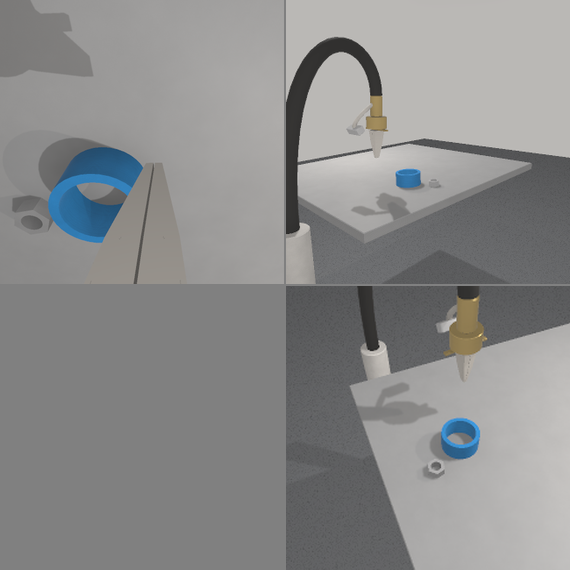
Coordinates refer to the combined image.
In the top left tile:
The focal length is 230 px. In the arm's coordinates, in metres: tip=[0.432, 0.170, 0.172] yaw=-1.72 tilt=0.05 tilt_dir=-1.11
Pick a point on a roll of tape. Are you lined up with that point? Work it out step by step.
Roll of tape: pixel (83, 209)
Where the gripper would land: (157, 103)
Offset right in the picture ≈ -0.093 m
Offset up in the picture ≈ -0.122 m
Picture right, in the arm's axes = (cos(yaw), sin(yaw)) = (cos(-1.72), sin(-1.72)) = (-0.149, -0.989)
Picture up, in the arm's axes = (-sin(yaw), cos(yaw)) = (0.989, -0.149)
Move = offset right × picture right + offset up × picture up = -0.093 × (-0.149, -0.989) + (-0.122) × (0.989, -0.149) = (-0.107, 0.110) m
Target = tip + move = (0.432, 0.170) + (-0.107, 0.110) = (0.325, 0.280) m
Length of the move = √((-0.107)² + 0.110²) = 0.153 m
Lined up (within 0.02 m)? 0.153 ≥ 0.02, so no
